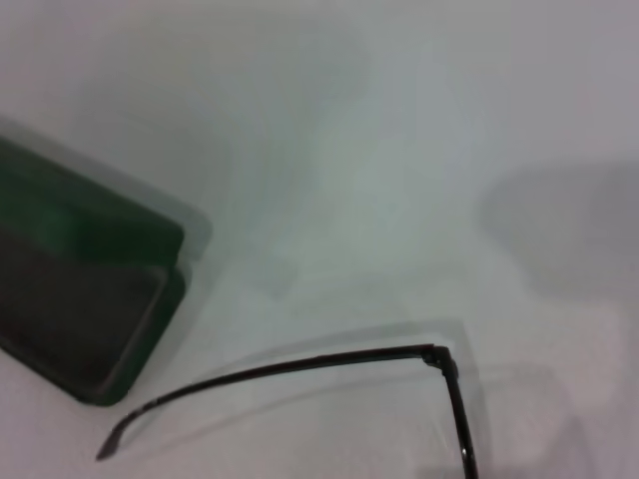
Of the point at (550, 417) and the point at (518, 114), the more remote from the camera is the point at (518, 114).
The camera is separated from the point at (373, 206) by 11 inches.
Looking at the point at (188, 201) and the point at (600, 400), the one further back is the point at (188, 201).
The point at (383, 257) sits 10 inches from the camera.
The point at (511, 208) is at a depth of 10 inches.
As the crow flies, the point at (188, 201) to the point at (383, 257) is 4 inches.
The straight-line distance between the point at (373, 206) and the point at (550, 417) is 4 inches.
